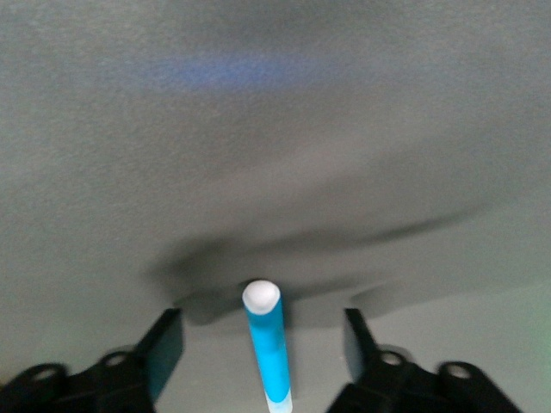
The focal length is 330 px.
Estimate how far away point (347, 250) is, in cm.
12.6
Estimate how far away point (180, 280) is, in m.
0.133
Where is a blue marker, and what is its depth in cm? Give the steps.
Position in the image: (261, 294)
Edge pixels: (255, 348), (285, 345)
Apparent span = sqrt((285 - 255)^2 + (348 - 345)^2) = 30 px
Physical span ≈ 1.3 cm
Distance from the camera = focal length * physical span / apparent span = 330 * 1.3 / 30 = 14.3 cm
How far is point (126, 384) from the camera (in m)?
0.095
